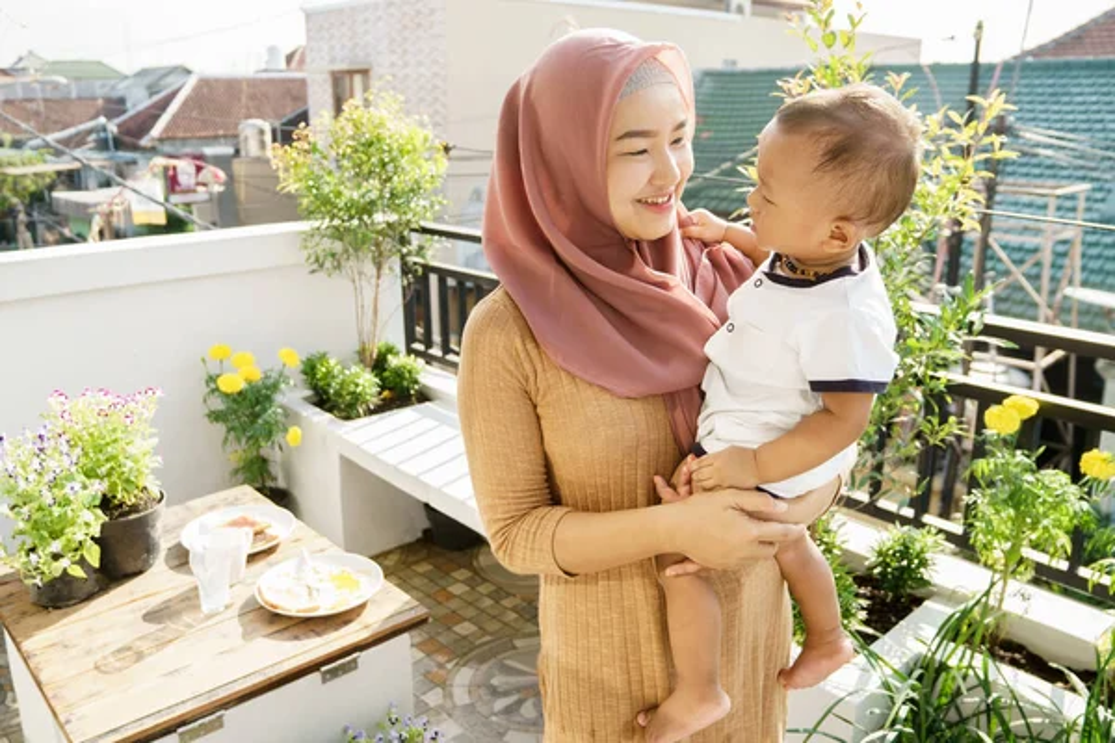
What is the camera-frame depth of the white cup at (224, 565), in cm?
202.7
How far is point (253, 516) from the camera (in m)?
2.445
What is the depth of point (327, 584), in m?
2.096
